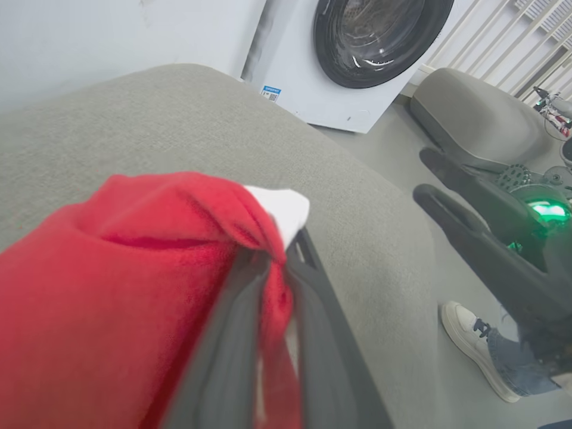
> Depth of pixel <208, 145> from the viewer?
~13.4 in
> How far back from the lens is pixel <479, 137>?
~53.8 in
> How far away does pixel <422, 300> sit from the point where this was shot?
~13.4 in
> Need the closer of pixel <39, 109> and pixel <46, 207> to the camera.
pixel <46, 207>
> Compute the depth of pixel <232, 141> in camera coordinates.
~14.4 in
> Let me know the depth of pixel <47, 68>.
~16.5 in
> Between pixel <232, 141> and pixel <479, 137>, how far is it?
~57.0 in
